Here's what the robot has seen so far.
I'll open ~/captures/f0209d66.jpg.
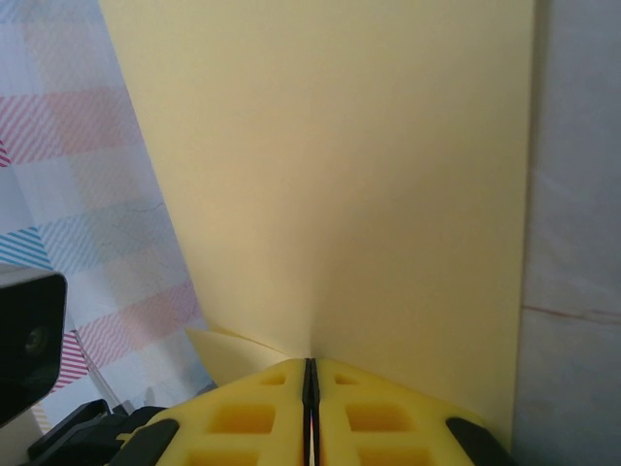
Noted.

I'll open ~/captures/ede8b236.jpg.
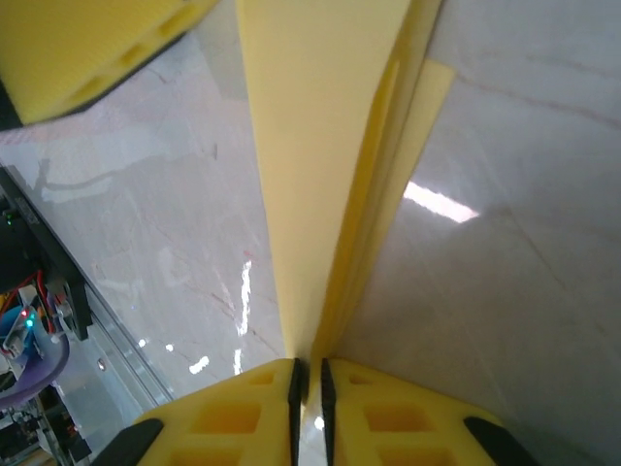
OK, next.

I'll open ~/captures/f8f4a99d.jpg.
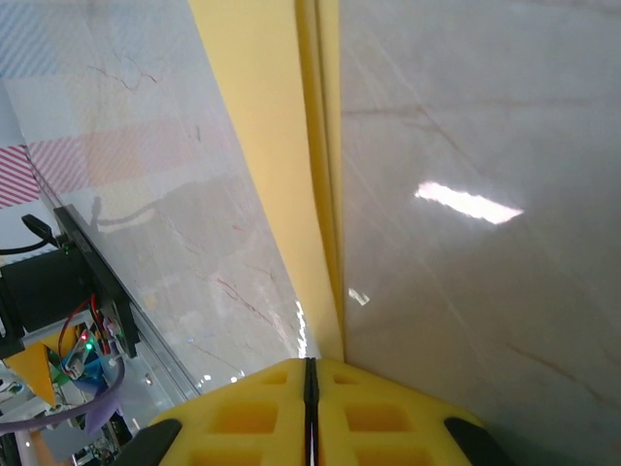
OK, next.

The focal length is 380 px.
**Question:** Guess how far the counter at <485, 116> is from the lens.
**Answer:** 46 millimeters

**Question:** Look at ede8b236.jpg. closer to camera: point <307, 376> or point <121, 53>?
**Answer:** point <121, 53>

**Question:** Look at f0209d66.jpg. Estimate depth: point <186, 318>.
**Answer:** 159 millimeters

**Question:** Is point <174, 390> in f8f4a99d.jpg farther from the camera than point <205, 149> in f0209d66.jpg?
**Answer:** yep

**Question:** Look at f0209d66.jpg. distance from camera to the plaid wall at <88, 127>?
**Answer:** 172 millimeters

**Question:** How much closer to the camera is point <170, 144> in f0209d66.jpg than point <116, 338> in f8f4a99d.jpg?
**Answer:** 234 millimeters

